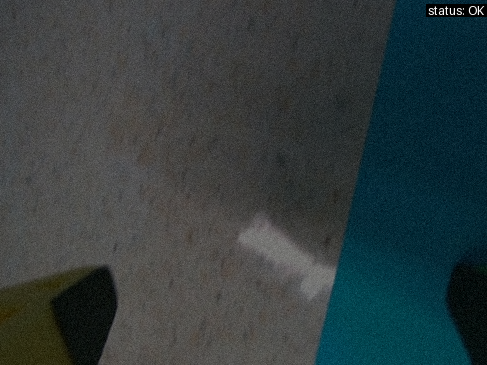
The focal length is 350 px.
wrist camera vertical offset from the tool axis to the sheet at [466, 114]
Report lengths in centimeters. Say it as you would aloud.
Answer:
Up four centimetres.
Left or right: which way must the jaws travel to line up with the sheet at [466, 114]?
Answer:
Right.
